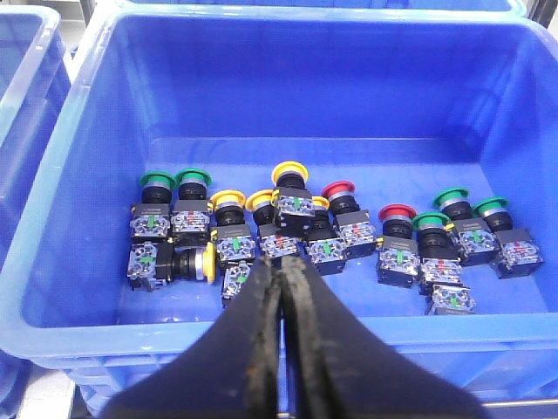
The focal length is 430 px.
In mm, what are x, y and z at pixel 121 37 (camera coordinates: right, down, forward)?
(-147, -142, 401)

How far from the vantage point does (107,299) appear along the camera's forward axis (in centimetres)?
35.2

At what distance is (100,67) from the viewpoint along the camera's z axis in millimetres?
353

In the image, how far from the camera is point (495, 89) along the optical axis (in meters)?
0.481

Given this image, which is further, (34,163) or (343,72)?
(343,72)

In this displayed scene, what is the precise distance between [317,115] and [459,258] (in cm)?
22.1

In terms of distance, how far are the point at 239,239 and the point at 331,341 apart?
1.107 ft

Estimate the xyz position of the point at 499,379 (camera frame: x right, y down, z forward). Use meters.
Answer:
(0.162, 0.140, 0.319)

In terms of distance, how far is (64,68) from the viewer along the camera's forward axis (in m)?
0.402

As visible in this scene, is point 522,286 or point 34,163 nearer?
point 34,163

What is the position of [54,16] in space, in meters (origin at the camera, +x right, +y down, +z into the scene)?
(-0.207, -0.159, 0.395)

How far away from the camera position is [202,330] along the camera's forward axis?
216 mm

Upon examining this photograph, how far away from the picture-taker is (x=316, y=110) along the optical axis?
19.73 inches

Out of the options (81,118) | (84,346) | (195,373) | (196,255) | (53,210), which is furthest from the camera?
(196,255)

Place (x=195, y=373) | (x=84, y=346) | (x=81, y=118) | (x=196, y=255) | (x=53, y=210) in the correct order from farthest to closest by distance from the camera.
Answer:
(x=196, y=255) → (x=81, y=118) → (x=53, y=210) → (x=84, y=346) → (x=195, y=373)

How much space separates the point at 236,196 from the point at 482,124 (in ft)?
1.008

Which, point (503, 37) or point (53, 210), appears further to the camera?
point (503, 37)

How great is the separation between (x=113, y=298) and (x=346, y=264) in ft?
0.716

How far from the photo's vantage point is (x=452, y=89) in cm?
48.9

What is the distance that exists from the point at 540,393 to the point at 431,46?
0.331 meters

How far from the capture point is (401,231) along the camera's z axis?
0.423 metres

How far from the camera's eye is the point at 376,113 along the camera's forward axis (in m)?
0.510

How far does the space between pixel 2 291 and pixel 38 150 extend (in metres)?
0.146
